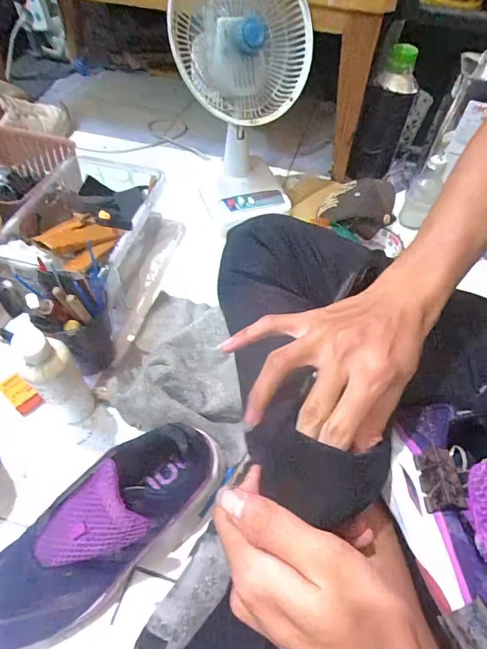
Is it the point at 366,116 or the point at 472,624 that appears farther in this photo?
the point at 366,116

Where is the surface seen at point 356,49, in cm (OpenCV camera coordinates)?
(17.8, -43.7, 63.6)

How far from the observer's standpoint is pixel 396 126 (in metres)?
0.731

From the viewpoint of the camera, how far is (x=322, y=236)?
41.1 centimetres

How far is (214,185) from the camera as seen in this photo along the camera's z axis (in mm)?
740

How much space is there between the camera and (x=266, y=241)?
15.95 inches

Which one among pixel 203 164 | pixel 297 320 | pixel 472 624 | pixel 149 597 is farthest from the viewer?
pixel 203 164

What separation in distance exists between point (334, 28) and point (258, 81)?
137 millimetres

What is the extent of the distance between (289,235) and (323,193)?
38.3 cm

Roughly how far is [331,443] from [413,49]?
0.697 metres

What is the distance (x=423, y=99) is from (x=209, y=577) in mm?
899

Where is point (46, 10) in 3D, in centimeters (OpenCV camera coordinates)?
(-47.3, -75.6, 96.7)

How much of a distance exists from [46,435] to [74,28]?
1001 millimetres

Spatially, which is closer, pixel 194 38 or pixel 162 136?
pixel 194 38

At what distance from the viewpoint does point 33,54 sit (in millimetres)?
1030

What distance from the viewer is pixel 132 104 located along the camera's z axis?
95.5 centimetres

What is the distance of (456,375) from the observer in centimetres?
35.9

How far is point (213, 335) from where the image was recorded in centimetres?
53.9

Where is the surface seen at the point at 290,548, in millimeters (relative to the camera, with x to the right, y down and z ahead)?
(23, 111, 199)

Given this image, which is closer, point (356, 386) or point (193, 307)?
point (356, 386)

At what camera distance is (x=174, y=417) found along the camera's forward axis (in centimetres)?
46.3

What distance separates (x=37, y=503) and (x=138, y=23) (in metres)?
1.060

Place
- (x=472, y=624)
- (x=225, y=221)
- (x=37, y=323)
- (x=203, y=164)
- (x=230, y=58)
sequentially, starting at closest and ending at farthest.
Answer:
(x=472, y=624)
(x=37, y=323)
(x=230, y=58)
(x=225, y=221)
(x=203, y=164)
